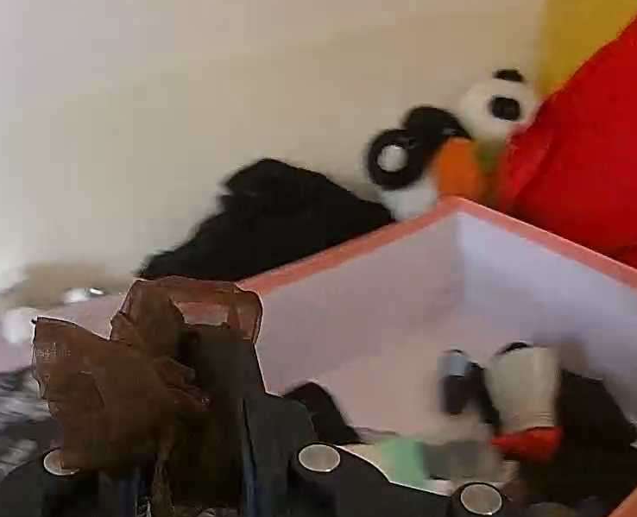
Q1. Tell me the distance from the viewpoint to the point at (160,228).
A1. 791mm

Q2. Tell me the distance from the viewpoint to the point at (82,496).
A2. 72mm

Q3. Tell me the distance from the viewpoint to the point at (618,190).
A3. 438mm

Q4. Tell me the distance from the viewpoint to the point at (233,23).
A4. 694mm

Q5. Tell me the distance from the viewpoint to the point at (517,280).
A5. 477mm

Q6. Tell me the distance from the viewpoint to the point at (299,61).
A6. 733mm

